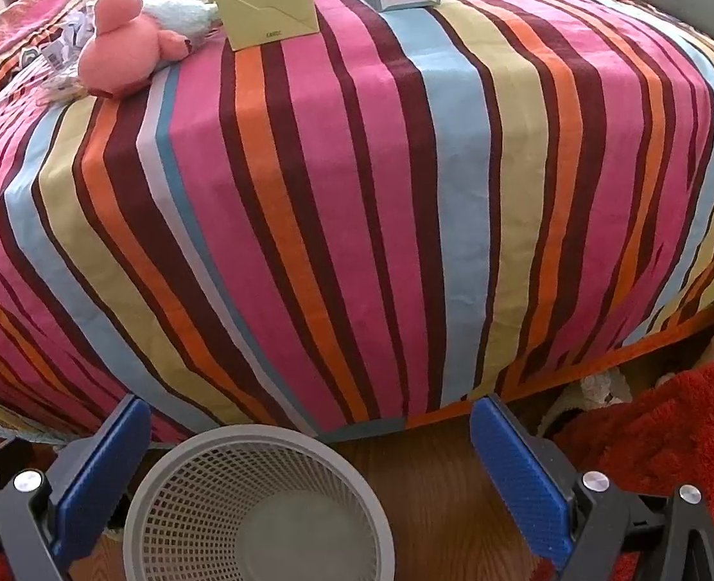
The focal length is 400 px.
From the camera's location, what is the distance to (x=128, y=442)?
0.281 ft

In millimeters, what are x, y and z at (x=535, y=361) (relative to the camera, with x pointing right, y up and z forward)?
(165, -64, 331)

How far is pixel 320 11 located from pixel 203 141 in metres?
0.15

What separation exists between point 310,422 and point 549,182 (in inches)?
11.85

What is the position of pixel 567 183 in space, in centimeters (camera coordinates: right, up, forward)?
(12.4, 6.1, 20.0)

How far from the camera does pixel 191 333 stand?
0.26 meters

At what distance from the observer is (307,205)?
0.653ft

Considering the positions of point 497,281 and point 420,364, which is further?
point 420,364

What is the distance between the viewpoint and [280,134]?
0.18 meters

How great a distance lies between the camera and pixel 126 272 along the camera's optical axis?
216 millimetres

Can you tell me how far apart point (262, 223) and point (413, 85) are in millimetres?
107

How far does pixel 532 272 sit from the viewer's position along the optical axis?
243 millimetres

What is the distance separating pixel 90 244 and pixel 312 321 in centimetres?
15.3

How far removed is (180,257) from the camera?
21.3cm

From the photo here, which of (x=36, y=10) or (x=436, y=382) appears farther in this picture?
(x=36, y=10)

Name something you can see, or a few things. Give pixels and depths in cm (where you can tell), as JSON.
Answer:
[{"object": "red shaggy rug", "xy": [704, 477]}, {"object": "green box", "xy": [264, 5], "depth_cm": 17.9}]

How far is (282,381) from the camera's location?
1.008 ft

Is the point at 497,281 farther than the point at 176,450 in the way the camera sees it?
No
